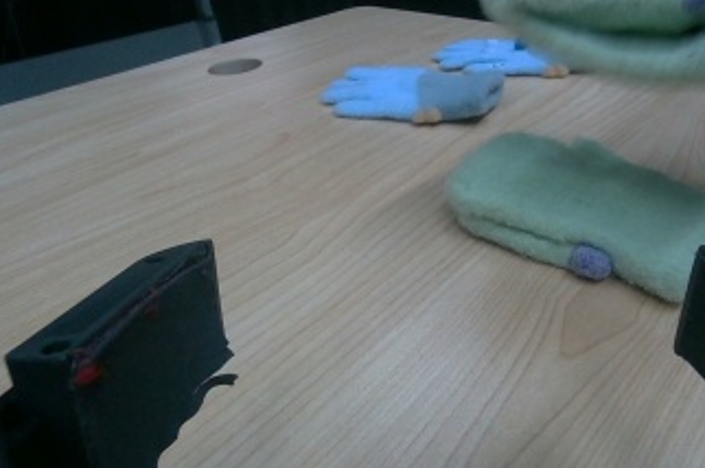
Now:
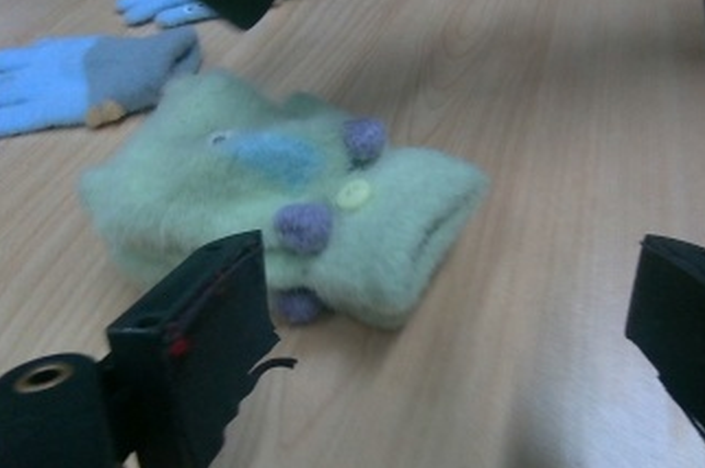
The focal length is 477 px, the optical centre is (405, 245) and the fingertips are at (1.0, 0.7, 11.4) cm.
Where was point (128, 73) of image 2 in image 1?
[452, 93]
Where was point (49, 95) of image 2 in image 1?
[388, 97]
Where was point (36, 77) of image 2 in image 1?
[380, 86]
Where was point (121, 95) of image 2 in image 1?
[444, 105]
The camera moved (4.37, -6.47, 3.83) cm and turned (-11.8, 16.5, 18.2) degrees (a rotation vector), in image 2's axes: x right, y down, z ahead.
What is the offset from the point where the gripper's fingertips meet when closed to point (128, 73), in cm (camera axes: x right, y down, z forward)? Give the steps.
Same point in image 1: (452, 93)
Lens distortion: small
With the camera's turn undone = (452, 93) rotated by (11.8, -16.5, -18.2) degrees = (239, -15)
Disparity in x = 239 − 128 = 111 px
Pixels from centre = 239 − 405 = -166 px
Depth = (focal length × move right − pixels from centre × move ahead) / disparity = (477 × 4.37 − (-166) × 3.83) / 111 = (2084.49 − (-635.78)) / 111 = 2720.27 / 111 = 24.5 cm
Right of the camera ≈ -14.4 cm
Down from the camera ≈ -9.0 cm
Offset = (right, down, depth) − fingertips = (-14.4, -9.0, 24.5) − (1.0, 0.7, 11.4) = (-15.4, -9.7, 13.1) cm
Would closing now pinch that exact spot? no
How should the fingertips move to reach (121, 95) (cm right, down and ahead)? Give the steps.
Same point in image 1: (444, 105)
Lens distortion: small
With the camera's turn undone = (444, 105) rotated by (11.8, -16.5, -18.2) degrees = (235, 1)
Disparity in x = 235 − 121 = 114 px
Pixels from centre = 235 − 405 = -170 px
Depth = (focal length × move right − pixels from centre × move ahead) / disparity = (477 × 4.37 − (-170) × 3.83) / 114 = (2084.49 − (-651.1)) / 114 = 2735.59 / 114 = 24.0 cm
Right of the camera ≈ -14.5 cm
Down from the camera ≈ -7.6 cm
Offset = (right, down, depth) − fingertips = (-14.5, -7.6, 24.0) − (1.0, 0.7, 11.4) = (-15.5, -8.3, 12.6) cm
Would closing now pinch that exact spot? no
